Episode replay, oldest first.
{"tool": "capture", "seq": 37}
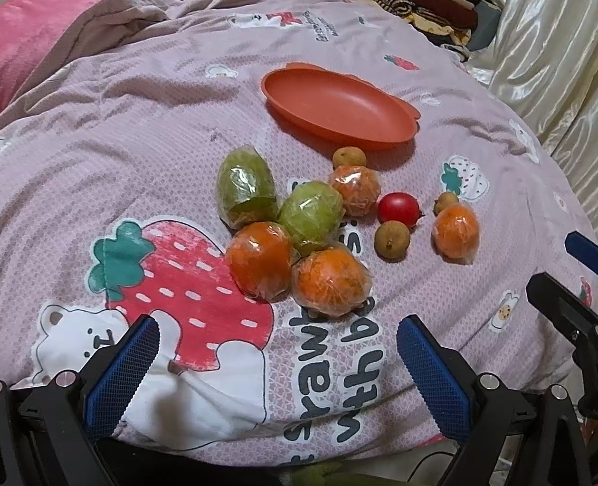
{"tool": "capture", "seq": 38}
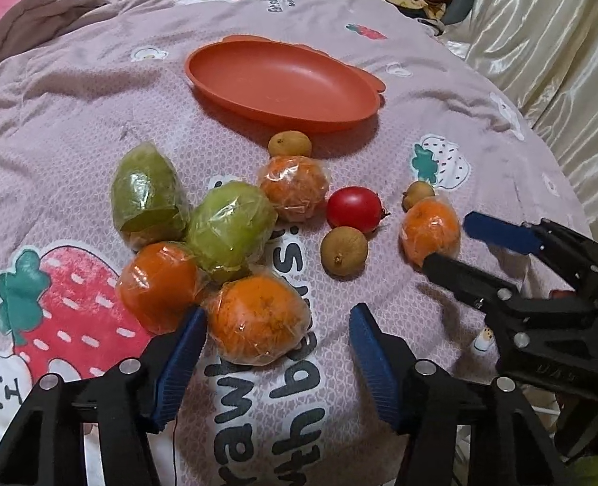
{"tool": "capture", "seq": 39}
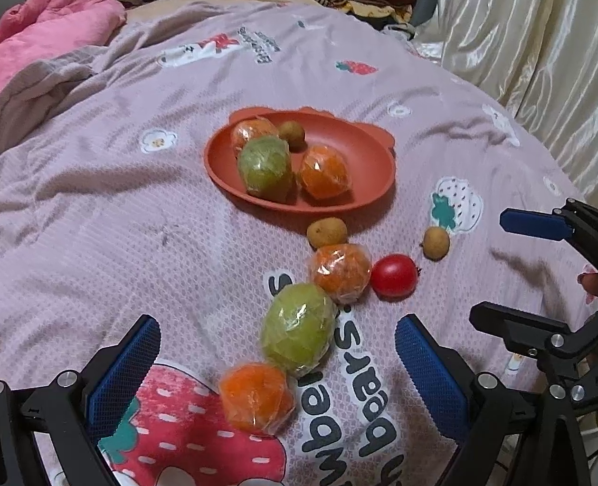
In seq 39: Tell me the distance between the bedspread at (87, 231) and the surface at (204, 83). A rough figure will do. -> 23 cm
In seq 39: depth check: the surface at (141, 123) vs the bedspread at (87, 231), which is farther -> The surface at (141, 123)
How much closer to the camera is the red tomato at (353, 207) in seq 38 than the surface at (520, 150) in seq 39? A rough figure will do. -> 18 cm
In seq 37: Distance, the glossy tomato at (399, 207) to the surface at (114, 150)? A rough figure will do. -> 22 cm
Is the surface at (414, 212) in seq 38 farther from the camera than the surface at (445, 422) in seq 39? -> Yes
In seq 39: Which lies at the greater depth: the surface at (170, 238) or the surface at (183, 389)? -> The surface at (170, 238)
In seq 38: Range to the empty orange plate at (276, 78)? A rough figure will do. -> 22 cm
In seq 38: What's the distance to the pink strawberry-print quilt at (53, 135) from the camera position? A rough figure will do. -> 15 cm
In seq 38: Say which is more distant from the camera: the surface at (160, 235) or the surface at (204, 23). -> The surface at (204, 23)
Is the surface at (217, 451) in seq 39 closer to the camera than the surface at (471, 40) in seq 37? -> Yes
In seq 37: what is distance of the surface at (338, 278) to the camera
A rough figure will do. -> 15 cm
